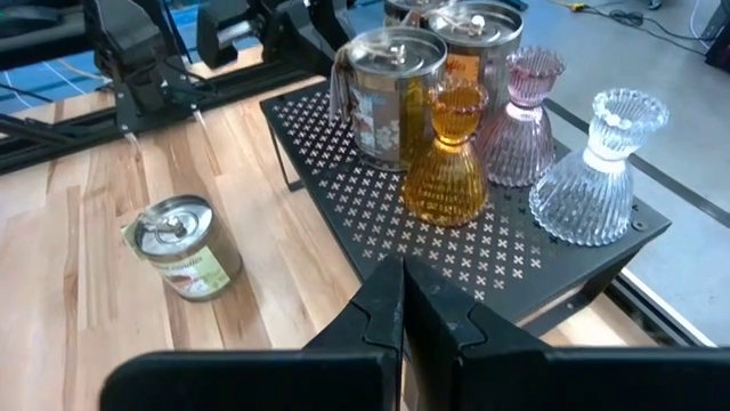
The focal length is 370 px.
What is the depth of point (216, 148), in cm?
55.7
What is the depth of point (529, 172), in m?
0.291
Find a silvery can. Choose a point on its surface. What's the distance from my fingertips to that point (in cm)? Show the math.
Where the fingertips would meet: at (408, 270), depth ≈ 10.9 cm
Silvery can: at (396, 55), depth ≈ 26.5 cm
Ahead = object depth − fingertip depth = 26.5 − 10.9 = 15.6 cm
Right of the fingertips ≈ 0.7 cm
Down from the fingertips ≈ -12.7 cm
Distance = √(ahead² + right² + down²) = √(15.6² + 0.7² + (-12.7)²) = 20.1 cm
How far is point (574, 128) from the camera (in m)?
1.753
